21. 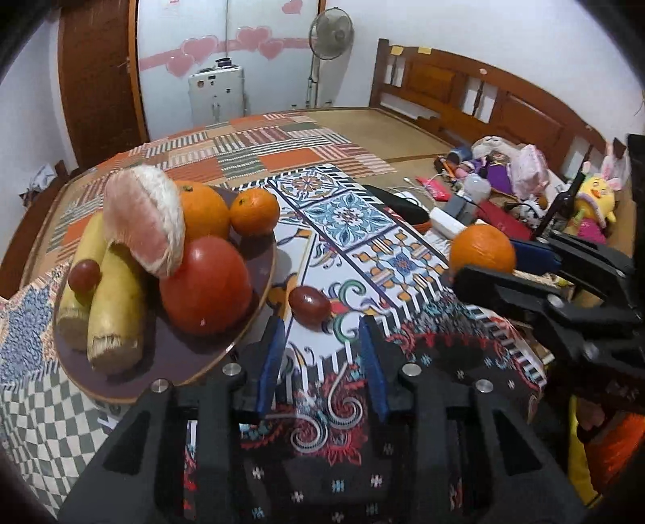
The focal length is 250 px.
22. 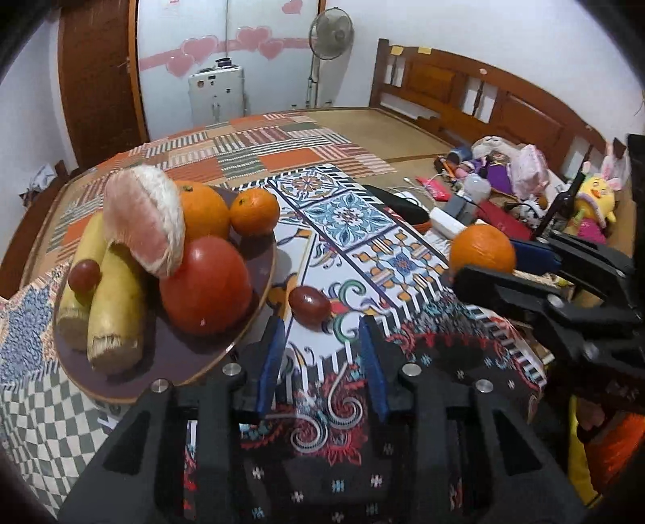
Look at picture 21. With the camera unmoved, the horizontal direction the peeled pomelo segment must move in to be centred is right.
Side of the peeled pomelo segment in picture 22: left.
